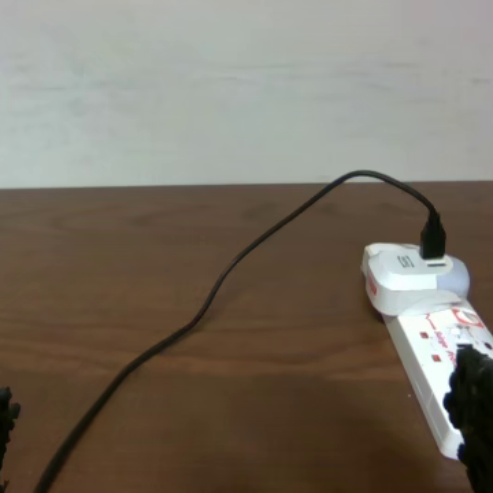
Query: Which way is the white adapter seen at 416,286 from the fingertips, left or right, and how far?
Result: 14.4 cm to the right
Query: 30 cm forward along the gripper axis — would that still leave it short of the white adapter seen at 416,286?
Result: no
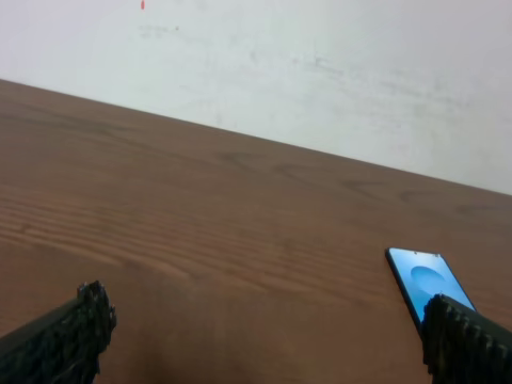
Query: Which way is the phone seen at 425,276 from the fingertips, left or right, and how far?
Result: 17.6 cm to the right
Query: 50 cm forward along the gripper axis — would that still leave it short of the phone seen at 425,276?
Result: no
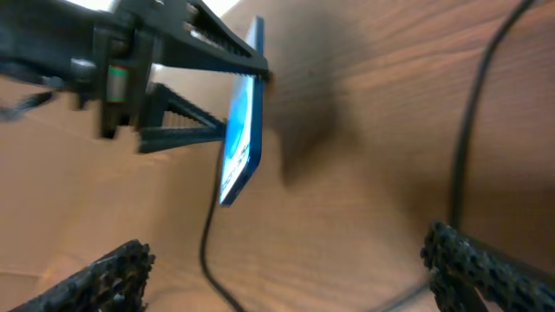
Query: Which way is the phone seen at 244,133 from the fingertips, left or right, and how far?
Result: 2.0 cm to the left
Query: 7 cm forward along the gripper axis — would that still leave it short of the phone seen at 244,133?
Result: yes
